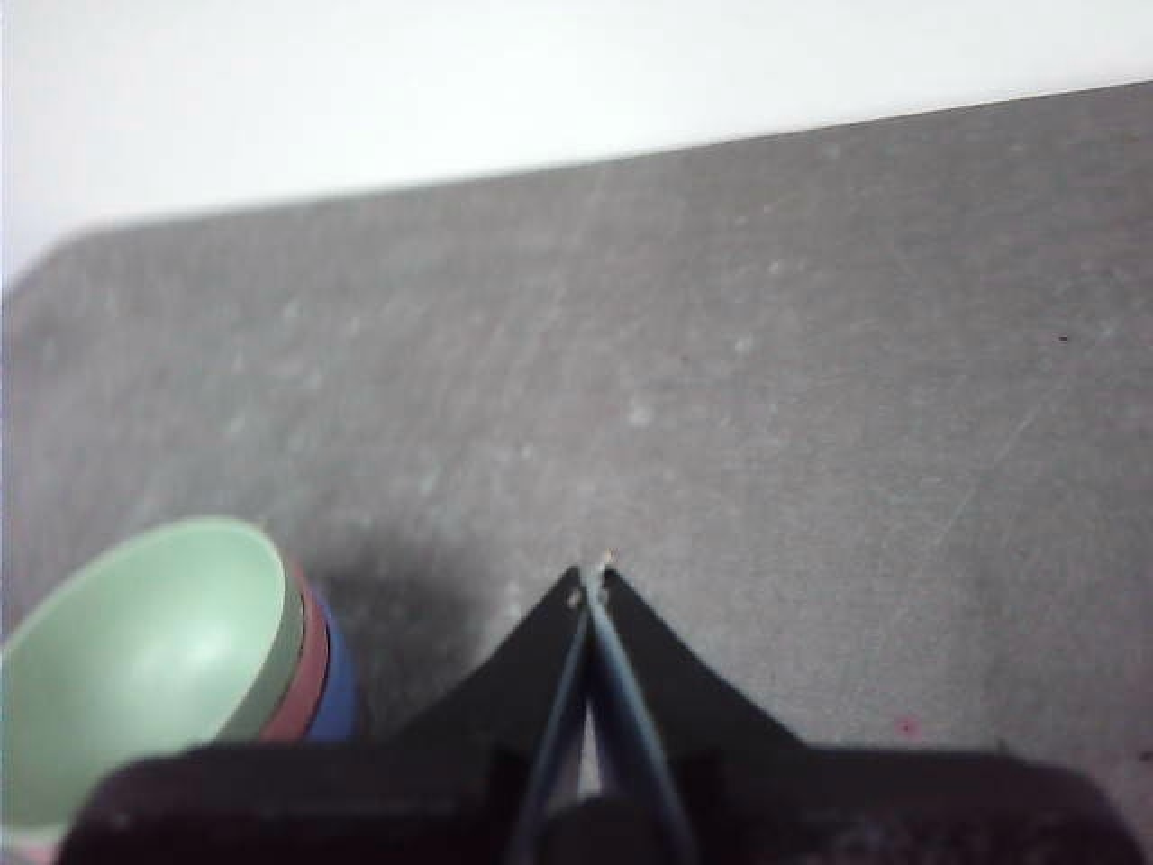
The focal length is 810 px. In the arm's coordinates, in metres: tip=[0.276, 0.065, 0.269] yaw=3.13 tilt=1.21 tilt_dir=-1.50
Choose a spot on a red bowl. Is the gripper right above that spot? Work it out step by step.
Red bowl: pixel (290, 721)
Spot straight below the gripper: below the image
Gap right in the image ≈ -0.160 m
Gap up in the image ≈ 0.083 m
Image right, in the arm's axes = (cos(yaw), sin(yaw)) = (cos(3.13), sin(3.13)) = (-1.000, 0.012)
Image up, in the arm's axes = (-sin(yaw), cos(yaw)) = (-0.012, -1.000)
Move = gap right × image right + gap up × image up = -0.160 × (-1.000, 0.012) + 0.083 × (-0.012, -1.000) = (0.159, -0.085) m
Target = tip + move = (0.276, 0.065) + (0.159, -0.085) = (0.435, -0.020) m
Distance to move = √(0.159² + (-0.085)²) = 0.180 m
Lined up (within 0.02 m)? 0.180 ≥ 0.02, so no
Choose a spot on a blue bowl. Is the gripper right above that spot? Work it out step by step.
Blue bowl: pixel (334, 721)
Spot straight below the gripper: below the image
Gap right in the image ≈ -0.157 m
Gap up in the image ≈ 0.098 m
Image right, in the arm's axes = (cos(yaw), sin(yaw)) = (cos(3.13), sin(3.13)) = (-1.000, 0.012)
Image up, in the arm's axes = (-sin(yaw), cos(yaw)) = (-0.012, -1.000)
Move = gap right × image right + gap up × image up = -0.157 × (-1.000, 0.012) + 0.098 × (-0.012, -1.000) = (0.156, -0.100) m
Target = tip + move = (0.276, 0.065) + (0.156, -0.100) = (0.432, -0.035) m
Distance to move = √(0.156² + (-0.100)²) = 0.185 m
Lined up (within 0.02 m)? 0.185 ≥ 0.02, so no
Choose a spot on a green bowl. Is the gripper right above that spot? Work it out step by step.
Green bowl: pixel (166, 647)
Spot straight below the gripper: below the image
Gap right in the image ≈ -0.261 m
Gap up in the image ≈ 0.150 m
Image right, in the arm's axes = (cos(yaw), sin(yaw)) = (cos(3.13), sin(3.13)) = (-1.000, 0.012)
Image up, in the arm's axes = (-sin(yaw), cos(yaw)) = (-0.012, -1.000)
Move = gap right × image right + gap up × image up = -0.261 × (-1.000, 0.012) + 0.150 × (-0.012, -1.000) = (0.259, -0.153) m
Target = tip + move = (0.276, 0.065) + (0.259, -0.153) = (0.535, -0.088) m
Distance to move = √(0.259² + (-0.153)²) = 0.301 m
Lined up (within 0.02 m)? 0.301 ≥ 0.02, so no
